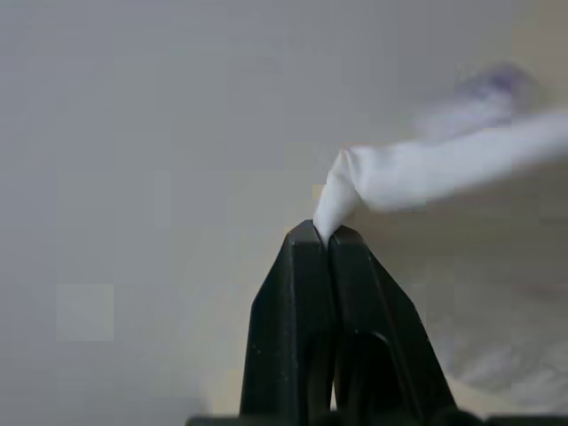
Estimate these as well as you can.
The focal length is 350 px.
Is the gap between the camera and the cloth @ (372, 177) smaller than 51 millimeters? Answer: no
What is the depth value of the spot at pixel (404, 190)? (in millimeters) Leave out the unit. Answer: 82
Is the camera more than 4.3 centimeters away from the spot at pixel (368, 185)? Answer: yes
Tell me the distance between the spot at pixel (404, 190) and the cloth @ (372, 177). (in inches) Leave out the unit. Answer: 0.3
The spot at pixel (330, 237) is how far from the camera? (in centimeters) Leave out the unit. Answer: 8.0
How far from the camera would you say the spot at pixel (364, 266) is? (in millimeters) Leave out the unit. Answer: 70
